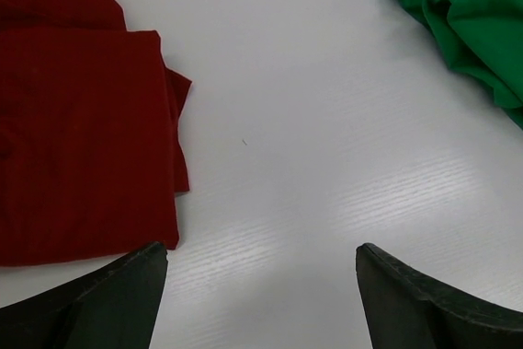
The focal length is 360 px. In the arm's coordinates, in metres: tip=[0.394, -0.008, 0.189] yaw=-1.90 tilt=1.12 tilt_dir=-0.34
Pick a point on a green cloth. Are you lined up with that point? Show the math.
Green cloth: pixel (500, 33)
Going straight down, the gripper lands at: (266, 272)
Gap right in the image ≈ 0.211 m
Gap up in the image ≈ 0.207 m
Image right, in the arm's axes = (cos(yaw), sin(yaw)) = (cos(-1.90), sin(-1.90)) = (-0.323, -0.946)
Image up, in the arm's axes = (-sin(yaw), cos(yaw)) = (0.946, -0.323)
Move = gap right · image right + gap up · image up = 0.211 · (-0.323, -0.946) + 0.207 · (0.946, -0.323) = (0.128, -0.266) m
New position = tip + move = (0.394, -0.008) + (0.128, -0.266) = (0.522, -0.274) m
Length of the move = √(0.128² + (-0.266)²) = 0.295 m
Lined up (within 0.02 m)? 0.295 ≥ 0.02, so no
